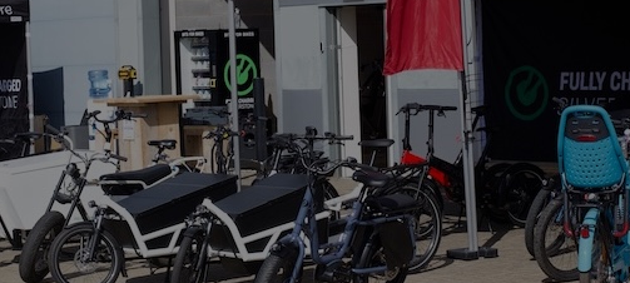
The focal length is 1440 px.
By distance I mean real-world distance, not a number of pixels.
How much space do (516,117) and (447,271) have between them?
382 centimetres

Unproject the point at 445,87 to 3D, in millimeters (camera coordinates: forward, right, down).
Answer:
(16665, 1482, -625)

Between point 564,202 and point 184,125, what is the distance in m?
10.9

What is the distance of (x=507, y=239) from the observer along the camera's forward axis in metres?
12.2

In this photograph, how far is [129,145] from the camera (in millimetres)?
17730

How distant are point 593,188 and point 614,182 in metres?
0.12

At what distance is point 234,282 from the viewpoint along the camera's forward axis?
34.5ft

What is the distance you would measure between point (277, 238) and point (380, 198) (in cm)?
79

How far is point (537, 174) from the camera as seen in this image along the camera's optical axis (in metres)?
12.9

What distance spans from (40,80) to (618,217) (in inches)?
636

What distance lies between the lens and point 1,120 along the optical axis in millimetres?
19427

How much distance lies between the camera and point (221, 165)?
51.0 ft

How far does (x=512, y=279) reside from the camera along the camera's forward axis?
10222 millimetres

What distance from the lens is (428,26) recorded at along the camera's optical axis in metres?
11.0

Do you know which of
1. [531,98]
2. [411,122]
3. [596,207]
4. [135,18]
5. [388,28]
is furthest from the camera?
[135,18]

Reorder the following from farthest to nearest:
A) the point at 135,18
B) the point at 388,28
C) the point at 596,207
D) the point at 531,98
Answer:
the point at 135,18, the point at 531,98, the point at 388,28, the point at 596,207

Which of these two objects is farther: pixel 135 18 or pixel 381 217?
pixel 135 18

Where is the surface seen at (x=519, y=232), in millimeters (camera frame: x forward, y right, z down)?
(12658, 1747, 777)

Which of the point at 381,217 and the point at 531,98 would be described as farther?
the point at 531,98

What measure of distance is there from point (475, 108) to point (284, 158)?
2554 mm

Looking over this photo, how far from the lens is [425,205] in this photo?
35.9ft

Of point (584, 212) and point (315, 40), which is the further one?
point (315, 40)

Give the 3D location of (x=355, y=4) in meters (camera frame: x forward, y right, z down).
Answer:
(17.84, 0.49, -1.69)
